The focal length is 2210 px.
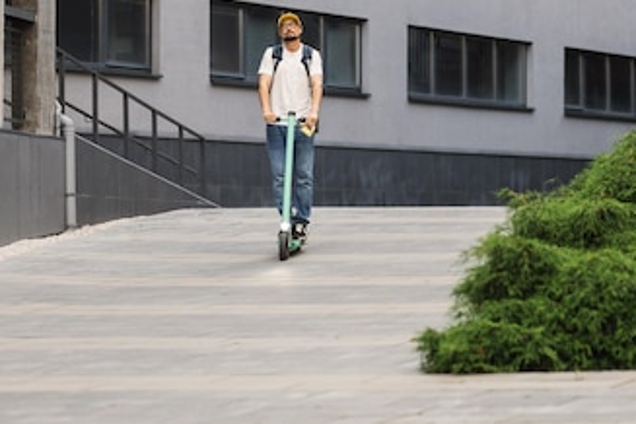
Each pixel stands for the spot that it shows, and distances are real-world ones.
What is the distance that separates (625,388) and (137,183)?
50.8 feet

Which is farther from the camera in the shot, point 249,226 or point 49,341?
point 249,226

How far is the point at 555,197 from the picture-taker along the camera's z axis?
49.1ft

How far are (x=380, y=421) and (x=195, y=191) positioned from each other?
22152mm

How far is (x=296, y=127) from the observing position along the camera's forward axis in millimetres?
18439

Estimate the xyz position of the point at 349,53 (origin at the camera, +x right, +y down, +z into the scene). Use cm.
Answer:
(53, -269, 3750)

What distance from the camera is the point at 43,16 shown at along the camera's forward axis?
2359cm

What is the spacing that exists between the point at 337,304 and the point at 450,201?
955 inches

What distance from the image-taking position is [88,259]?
1983 centimetres

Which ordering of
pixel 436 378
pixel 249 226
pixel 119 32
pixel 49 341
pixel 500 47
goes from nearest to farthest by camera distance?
pixel 436 378, pixel 49 341, pixel 249 226, pixel 119 32, pixel 500 47

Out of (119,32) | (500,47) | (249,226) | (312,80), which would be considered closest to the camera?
(312,80)

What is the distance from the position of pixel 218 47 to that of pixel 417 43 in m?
6.24

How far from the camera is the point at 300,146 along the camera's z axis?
18.5m

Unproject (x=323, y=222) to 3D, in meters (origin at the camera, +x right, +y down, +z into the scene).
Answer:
(0.06, 0.11, 23.22)

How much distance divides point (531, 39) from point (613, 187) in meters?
27.2

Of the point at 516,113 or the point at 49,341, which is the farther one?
the point at 516,113

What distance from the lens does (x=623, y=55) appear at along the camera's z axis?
46304 millimetres

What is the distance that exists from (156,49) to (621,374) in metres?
21.6

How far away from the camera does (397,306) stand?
603 inches

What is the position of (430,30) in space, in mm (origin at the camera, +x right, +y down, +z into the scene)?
(2029, -3269, 39659)

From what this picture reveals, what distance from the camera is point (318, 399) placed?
11.0 m

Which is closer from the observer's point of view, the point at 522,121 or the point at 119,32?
the point at 119,32

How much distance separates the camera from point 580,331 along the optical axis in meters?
11.7
